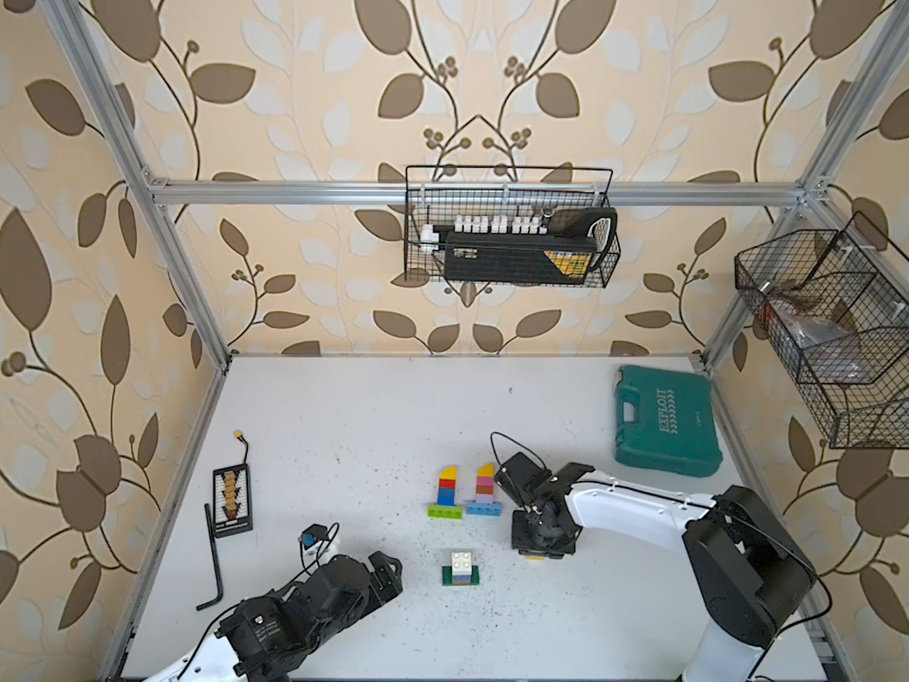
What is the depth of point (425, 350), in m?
1.255
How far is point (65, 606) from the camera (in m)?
0.762
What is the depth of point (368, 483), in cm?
101.5
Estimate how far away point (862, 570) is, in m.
0.835
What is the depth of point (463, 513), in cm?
96.4
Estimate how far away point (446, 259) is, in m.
0.857
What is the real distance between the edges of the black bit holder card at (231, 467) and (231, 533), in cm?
12.9
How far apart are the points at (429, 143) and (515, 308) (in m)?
0.402
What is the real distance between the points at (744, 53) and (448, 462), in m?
0.826
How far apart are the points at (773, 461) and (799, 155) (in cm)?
57.7
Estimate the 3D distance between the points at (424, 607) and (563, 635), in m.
0.233
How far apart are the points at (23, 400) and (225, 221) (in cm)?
49.5
